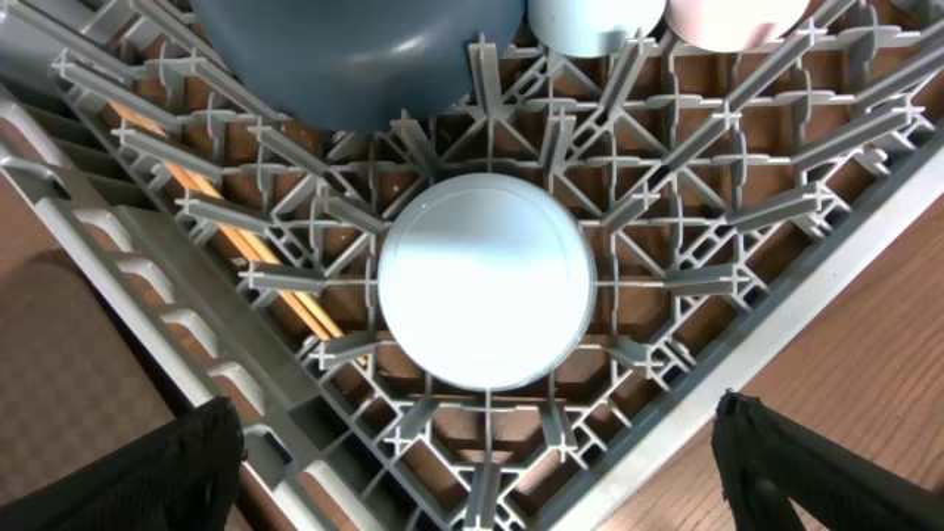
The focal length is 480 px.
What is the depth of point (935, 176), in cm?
26.0
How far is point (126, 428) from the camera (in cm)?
33.0
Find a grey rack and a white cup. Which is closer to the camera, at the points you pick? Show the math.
Grey rack: pixel (93, 191), depth ~ 28.0 cm
White cup: pixel (584, 28), depth ~ 24.8 cm
Compare the depths: 24.8 < 28.0
Closer to the camera: white cup
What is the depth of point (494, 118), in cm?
30.0
